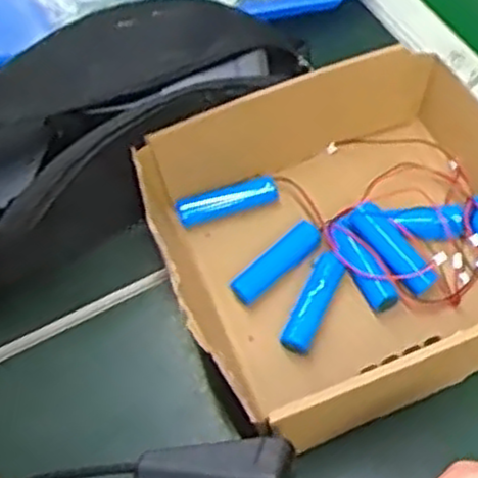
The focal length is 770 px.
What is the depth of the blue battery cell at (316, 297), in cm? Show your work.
Edges: (333, 254), (289, 350)
Physical span ≈ 6.6 cm
Span in pixels = √((333 − 289)² + (350 − 254)²) = 106 px
Depth = focal length × physical span / span in pixels = 770 × 6.6 / 106 = 47.9 cm
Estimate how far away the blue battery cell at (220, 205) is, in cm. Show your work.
Edges: (177, 215), (276, 186)
Physical span ≈ 7.1 cm
Span in pixels = √((276 − 177)² + (215 − 186)²) = 103 px
Depth = focal length × physical span / span in pixels = 770 × 7.1 / 103 = 53.1 cm
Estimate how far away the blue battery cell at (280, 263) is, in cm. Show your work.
Edges: (236, 296), (316, 227)
Physical span ≈ 6.8 cm
Span in pixels = √((316 − 236)² + (296 − 227)²) = 106 px
Depth = focal length × physical span / span in pixels = 770 × 6.8 / 106 = 49.4 cm
